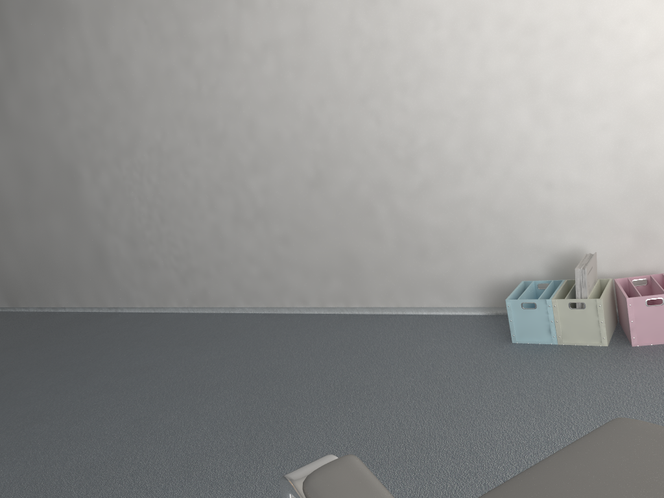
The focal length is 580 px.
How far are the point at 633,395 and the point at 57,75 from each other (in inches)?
165

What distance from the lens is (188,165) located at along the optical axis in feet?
12.2

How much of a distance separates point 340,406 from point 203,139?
2047 millimetres

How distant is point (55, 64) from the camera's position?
4183mm

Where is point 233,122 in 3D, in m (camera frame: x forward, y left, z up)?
(3.39, 0.58, 0.75)

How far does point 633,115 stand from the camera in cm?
224

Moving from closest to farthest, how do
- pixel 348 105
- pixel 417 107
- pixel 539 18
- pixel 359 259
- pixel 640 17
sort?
pixel 640 17 < pixel 539 18 < pixel 417 107 < pixel 348 105 < pixel 359 259

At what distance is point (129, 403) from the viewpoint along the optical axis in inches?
105

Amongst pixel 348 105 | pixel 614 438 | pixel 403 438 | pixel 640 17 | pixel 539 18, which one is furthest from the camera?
pixel 348 105

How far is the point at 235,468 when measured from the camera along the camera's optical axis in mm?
1922

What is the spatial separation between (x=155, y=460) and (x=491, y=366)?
132 centimetres

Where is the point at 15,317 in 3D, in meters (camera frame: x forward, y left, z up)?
(5.27, 2.90, -0.63)

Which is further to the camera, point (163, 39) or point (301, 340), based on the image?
point (163, 39)

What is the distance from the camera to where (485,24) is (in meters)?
2.46

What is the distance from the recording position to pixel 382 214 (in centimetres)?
300

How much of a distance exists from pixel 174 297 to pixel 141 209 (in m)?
0.67

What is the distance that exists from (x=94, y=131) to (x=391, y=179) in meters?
2.42

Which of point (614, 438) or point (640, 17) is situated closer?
point (614, 438)

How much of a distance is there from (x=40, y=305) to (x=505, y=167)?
4.52 meters

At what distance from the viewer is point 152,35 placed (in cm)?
356

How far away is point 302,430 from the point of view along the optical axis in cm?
208

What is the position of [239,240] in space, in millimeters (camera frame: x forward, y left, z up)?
(3642, 585, 55)
